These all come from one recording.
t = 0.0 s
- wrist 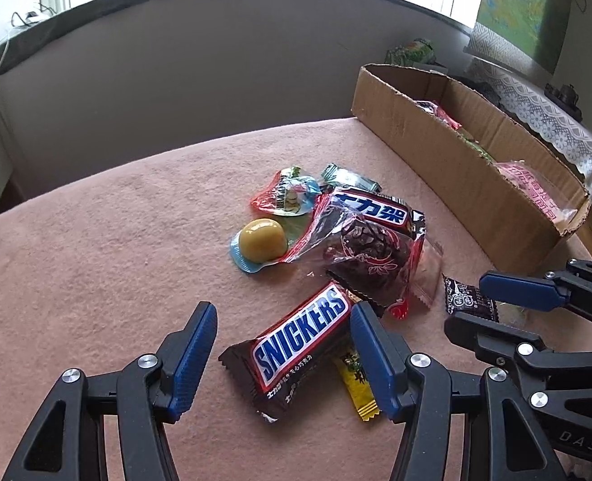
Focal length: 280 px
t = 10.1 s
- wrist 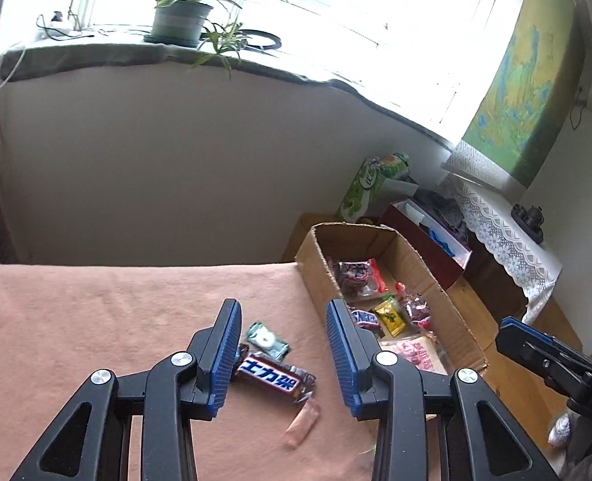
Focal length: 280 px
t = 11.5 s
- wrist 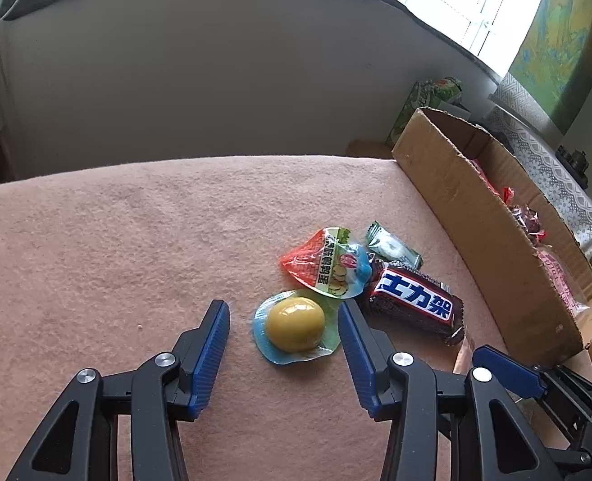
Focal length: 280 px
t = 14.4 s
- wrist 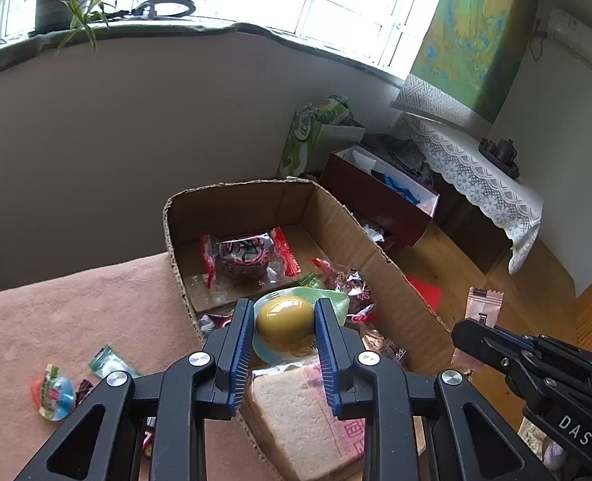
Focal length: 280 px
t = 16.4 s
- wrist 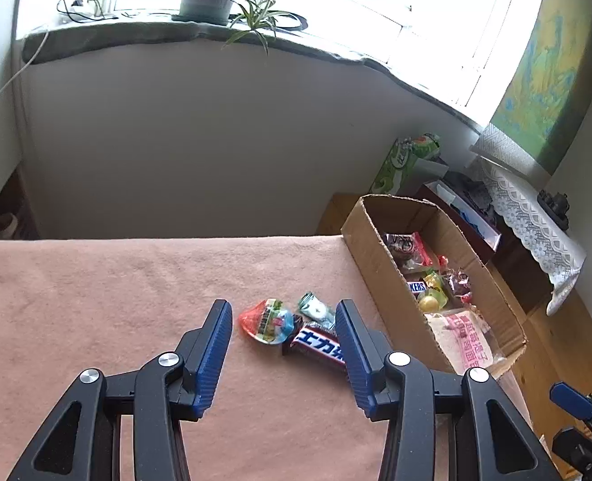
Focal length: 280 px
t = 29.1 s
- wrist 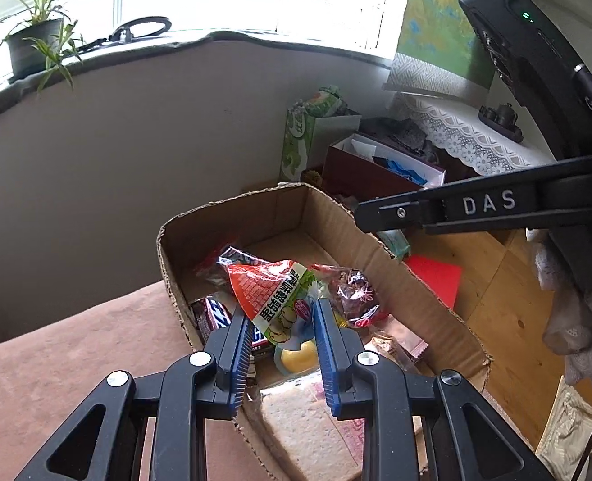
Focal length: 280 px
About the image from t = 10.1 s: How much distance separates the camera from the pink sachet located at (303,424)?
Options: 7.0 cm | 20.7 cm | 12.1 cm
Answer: 20.7 cm
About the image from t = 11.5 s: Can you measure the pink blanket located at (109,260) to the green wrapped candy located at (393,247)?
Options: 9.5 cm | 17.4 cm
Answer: 17.4 cm
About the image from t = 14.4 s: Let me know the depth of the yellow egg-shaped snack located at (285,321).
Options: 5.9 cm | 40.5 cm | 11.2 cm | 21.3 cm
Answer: 11.2 cm
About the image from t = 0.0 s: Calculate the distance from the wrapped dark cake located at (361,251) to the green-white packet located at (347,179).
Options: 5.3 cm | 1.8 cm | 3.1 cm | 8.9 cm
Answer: 8.9 cm
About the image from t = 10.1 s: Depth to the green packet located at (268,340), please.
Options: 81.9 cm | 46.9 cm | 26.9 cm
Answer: 26.9 cm
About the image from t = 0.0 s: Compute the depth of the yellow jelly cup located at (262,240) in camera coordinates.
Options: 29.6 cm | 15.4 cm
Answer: 15.4 cm
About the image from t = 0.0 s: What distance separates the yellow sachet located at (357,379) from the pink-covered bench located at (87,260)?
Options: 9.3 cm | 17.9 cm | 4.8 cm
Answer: 17.9 cm
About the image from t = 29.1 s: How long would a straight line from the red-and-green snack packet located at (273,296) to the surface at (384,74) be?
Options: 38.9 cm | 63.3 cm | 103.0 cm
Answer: 103.0 cm
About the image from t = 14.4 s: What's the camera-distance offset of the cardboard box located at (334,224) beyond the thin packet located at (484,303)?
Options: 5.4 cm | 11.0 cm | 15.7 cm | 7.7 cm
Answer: 15.7 cm
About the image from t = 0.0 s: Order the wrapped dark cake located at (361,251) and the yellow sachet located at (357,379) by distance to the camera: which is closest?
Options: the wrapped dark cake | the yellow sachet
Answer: the yellow sachet
